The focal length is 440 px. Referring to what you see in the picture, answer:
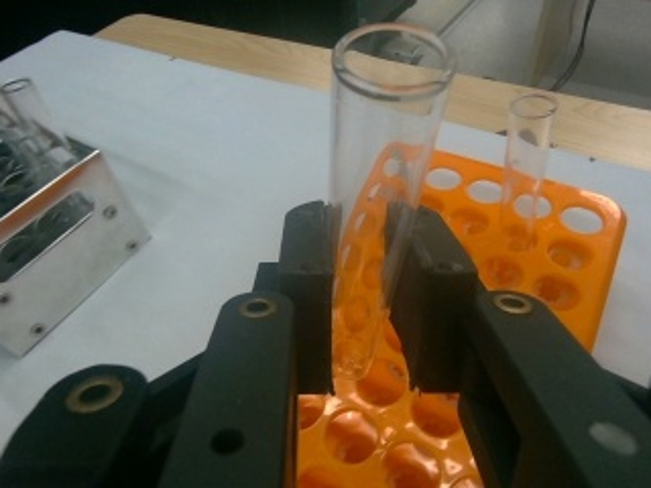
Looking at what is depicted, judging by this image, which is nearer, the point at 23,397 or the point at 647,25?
the point at 23,397

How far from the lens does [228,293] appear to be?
0.258 metres

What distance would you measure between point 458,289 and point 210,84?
396 mm

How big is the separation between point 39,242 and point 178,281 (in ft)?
0.246

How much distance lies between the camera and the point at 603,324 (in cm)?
22.0

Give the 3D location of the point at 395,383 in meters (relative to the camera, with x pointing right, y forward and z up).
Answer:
(0.026, 0.163, -0.051)

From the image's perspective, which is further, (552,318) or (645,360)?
(645,360)

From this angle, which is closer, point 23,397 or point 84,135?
point 23,397

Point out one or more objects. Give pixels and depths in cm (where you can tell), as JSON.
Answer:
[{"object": "orange plastic rack", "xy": [548, 253], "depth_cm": 19.3}, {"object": "clear glass test tube", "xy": [385, 153]}]

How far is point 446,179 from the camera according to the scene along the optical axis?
0.236 meters

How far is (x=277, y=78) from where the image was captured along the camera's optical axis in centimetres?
44.7

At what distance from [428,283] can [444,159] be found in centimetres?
17.6

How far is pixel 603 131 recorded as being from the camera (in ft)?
1.112

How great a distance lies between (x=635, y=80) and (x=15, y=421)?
71.30 inches

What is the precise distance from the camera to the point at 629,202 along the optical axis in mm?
266

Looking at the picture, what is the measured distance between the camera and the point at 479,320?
73 millimetres

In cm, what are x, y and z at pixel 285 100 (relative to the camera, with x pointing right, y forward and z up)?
(-3.4, 38.1, 12.4)

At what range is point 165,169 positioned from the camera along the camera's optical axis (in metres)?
0.339
